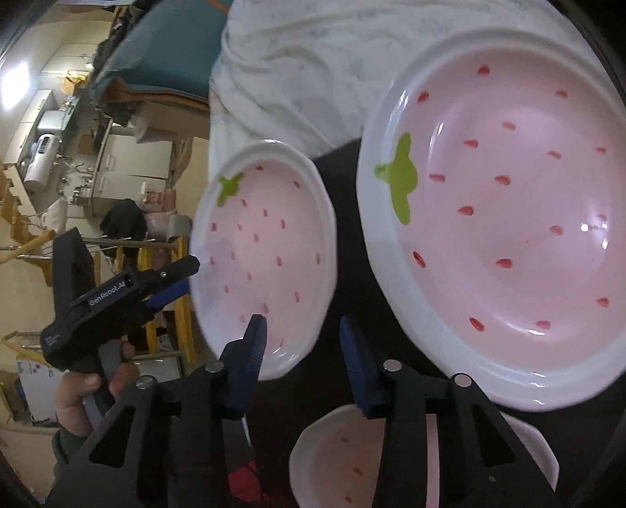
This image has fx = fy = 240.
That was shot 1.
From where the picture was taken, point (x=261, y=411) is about 22.3 cm away.
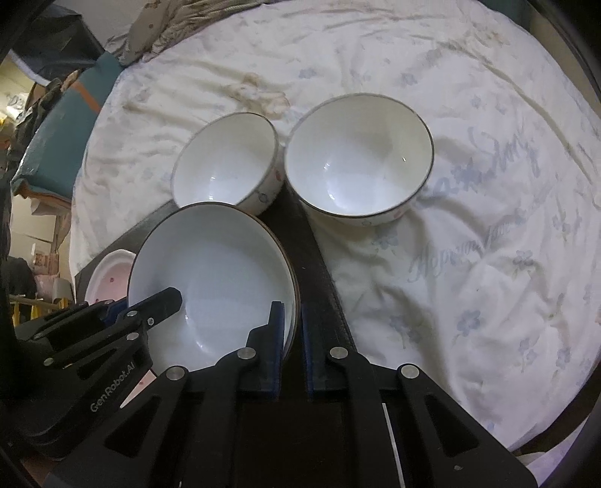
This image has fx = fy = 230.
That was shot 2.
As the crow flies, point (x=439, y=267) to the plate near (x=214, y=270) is 16.3 cm.
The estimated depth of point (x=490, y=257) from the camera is 13.7 cm.
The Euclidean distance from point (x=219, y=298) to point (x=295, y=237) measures 9.0 cm.
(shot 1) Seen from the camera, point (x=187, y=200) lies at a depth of 170.2 cm.
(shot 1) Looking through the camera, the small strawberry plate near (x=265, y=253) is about 20.3 cm away.
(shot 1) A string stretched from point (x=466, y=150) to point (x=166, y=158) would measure 267.6 cm.
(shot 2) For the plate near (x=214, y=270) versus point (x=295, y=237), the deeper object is point (x=295, y=237).
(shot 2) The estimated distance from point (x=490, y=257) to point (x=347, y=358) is 15.9 cm.
